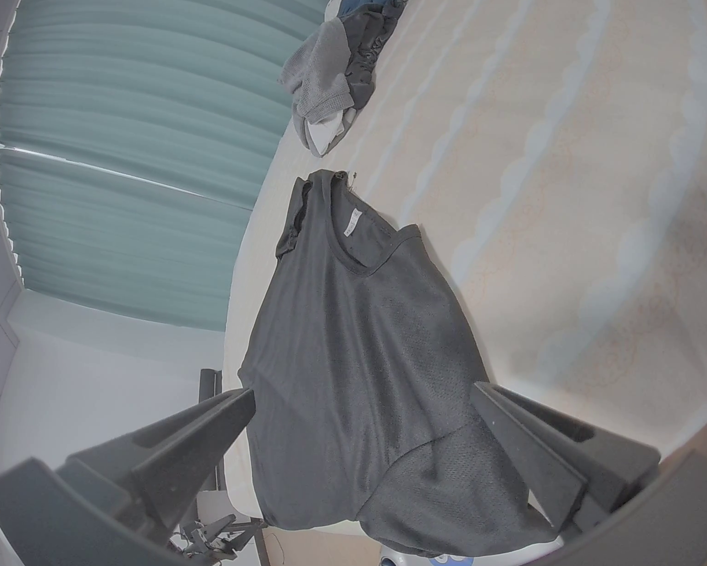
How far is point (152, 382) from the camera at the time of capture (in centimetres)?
188.1

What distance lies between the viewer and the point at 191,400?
2045mm

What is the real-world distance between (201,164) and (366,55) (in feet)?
4.987

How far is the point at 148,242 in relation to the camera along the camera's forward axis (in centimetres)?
155.7

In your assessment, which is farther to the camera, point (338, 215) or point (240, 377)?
point (240, 377)

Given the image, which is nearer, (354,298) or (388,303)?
(388,303)

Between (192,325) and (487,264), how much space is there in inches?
116.38

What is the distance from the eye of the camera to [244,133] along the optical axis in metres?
1.283

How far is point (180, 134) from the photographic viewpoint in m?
1.139

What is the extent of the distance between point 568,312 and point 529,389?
41mm

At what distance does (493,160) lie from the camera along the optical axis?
0.125 m

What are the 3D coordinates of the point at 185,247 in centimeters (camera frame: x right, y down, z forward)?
(-140.2, -28.0, 171.2)

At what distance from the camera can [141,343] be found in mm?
1927

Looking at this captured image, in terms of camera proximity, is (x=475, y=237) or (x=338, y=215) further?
(x=338, y=215)

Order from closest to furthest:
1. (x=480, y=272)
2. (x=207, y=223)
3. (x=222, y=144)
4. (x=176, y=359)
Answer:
(x=480, y=272)
(x=222, y=144)
(x=207, y=223)
(x=176, y=359)

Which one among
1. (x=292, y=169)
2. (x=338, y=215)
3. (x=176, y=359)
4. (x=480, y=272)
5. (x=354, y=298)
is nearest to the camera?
(x=480, y=272)

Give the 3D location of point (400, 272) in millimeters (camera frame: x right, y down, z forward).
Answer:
(35, -7, 173)

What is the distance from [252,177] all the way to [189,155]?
463mm

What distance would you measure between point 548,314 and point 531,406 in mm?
52

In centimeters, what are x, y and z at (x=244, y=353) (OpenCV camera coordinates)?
(-33.0, 21.6, 67.0)

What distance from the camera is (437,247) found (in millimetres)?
157

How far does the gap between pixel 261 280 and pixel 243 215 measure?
52.54 inches

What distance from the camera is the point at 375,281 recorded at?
199 millimetres
